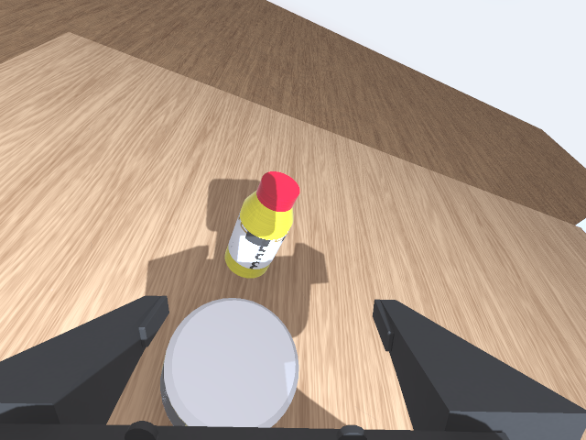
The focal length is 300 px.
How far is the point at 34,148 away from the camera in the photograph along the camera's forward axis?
0.280 meters

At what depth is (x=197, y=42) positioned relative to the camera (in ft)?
7.046

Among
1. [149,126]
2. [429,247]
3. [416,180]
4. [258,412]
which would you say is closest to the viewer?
[258,412]

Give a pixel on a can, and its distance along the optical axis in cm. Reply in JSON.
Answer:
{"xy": [229, 367], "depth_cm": 18.3}

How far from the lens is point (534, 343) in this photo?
14.04 inches

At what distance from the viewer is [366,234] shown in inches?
14.87

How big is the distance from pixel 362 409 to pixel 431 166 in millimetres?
2268

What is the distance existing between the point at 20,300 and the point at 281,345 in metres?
0.172

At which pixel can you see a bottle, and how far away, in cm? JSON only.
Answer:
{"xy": [262, 225], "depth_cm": 22.6}

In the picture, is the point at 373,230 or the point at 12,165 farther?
the point at 373,230

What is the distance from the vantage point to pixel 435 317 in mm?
325

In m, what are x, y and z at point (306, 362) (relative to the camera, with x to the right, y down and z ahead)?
(0.010, 0.112, 0.240)

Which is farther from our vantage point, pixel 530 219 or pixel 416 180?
pixel 530 219

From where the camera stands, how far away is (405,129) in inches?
99.64

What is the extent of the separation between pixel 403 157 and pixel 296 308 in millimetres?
2087

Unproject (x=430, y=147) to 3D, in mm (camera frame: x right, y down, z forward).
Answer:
(1124, -594, 2478)

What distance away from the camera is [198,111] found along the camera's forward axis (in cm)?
42.3

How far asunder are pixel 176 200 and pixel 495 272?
1.414 ft

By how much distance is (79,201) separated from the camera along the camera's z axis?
0.261 metres
